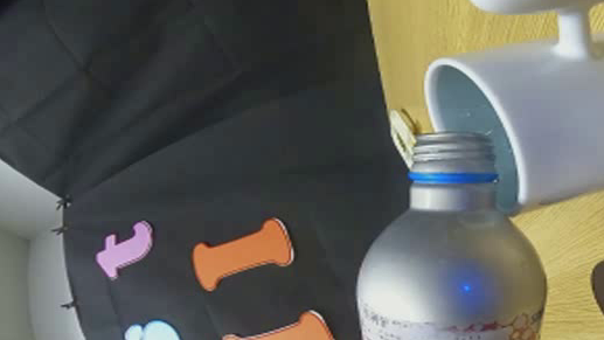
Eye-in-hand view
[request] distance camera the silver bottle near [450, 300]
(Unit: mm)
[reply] 87 millimetres.
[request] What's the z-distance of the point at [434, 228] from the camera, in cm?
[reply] 9.9 centimetres.
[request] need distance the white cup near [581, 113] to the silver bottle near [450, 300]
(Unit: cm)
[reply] 6.5 centimetres.
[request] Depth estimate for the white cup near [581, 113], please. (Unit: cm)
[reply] 7.4 centimetres.
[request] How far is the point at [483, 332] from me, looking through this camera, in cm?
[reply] 8.4 centimetres.
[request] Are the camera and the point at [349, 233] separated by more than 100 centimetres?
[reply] No.
